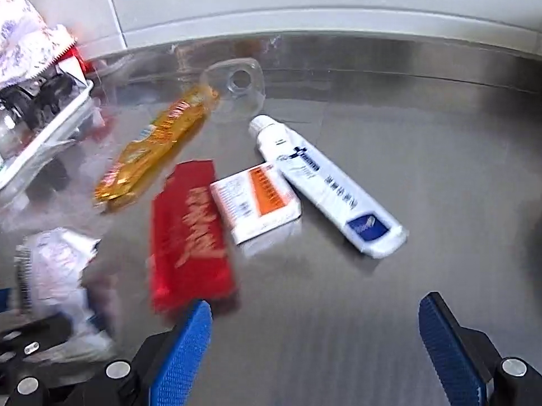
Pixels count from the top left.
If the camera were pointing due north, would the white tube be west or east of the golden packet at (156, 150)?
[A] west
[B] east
[B]
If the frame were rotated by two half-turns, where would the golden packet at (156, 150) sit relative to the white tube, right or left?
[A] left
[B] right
[A]
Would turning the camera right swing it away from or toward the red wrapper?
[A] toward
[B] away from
[B]
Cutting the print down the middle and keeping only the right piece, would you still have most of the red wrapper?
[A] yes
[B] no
[B]
